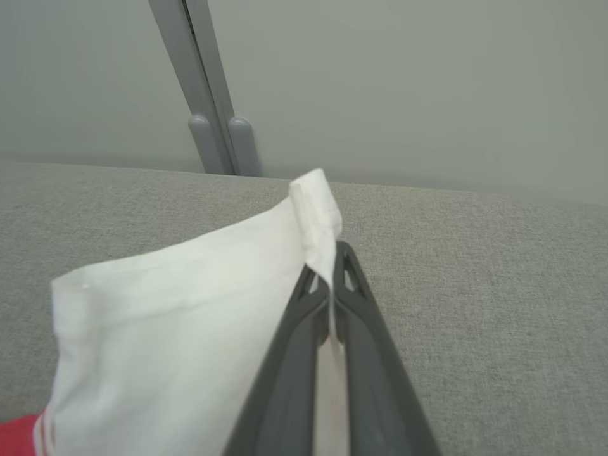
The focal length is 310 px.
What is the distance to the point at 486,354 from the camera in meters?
0.185

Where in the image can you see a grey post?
[212,126]

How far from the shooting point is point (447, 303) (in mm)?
205

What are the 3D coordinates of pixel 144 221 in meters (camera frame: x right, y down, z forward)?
(-0.123, -0.005, 0.246)

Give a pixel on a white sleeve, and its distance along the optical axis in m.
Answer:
[180,303], 0.204 m

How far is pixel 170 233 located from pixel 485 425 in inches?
9.32

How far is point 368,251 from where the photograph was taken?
229 millimetres

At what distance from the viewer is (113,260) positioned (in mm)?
222

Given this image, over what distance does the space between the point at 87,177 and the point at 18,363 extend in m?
0.164

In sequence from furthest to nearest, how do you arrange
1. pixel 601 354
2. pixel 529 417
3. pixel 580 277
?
pixel 580 277 → pixel 601 354 → pixel 529 417

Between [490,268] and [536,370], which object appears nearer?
[536,370]

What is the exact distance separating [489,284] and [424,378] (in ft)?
0.284

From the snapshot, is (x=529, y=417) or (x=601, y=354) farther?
(x=601, y=354)

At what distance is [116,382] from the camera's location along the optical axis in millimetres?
179

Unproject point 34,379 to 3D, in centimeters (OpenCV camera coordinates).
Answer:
(-15.0, 8.4, 17.4)

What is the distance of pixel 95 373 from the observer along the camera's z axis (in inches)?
7.08

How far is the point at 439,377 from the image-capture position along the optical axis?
0.177m

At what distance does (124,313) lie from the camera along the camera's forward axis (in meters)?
0.200

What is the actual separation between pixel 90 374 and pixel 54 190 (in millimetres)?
173
